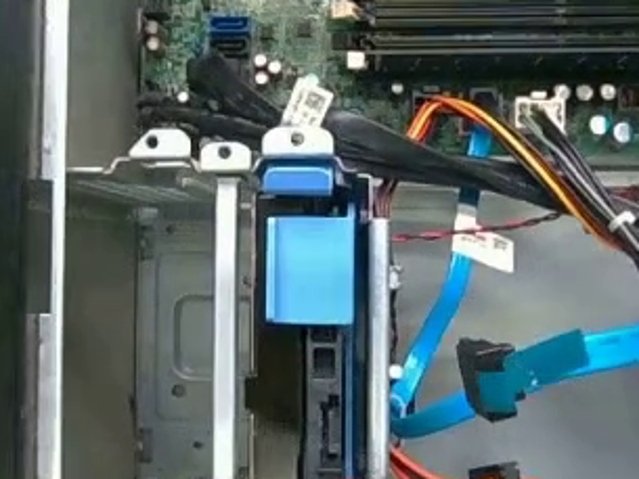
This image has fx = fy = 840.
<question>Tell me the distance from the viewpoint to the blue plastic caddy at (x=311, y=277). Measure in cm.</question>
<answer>20.2 cm</answer>
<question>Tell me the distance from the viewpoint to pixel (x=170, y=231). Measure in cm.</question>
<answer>36.0 cm</answer>
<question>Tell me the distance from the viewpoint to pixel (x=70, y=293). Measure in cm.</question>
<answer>26.9 cm</answer>
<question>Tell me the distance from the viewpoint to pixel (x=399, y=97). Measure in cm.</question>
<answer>34.1 cm</answer>
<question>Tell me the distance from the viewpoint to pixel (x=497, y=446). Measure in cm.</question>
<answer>35.6 cm</answer>
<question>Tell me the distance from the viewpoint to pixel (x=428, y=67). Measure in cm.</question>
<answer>32.6 cm</answer>
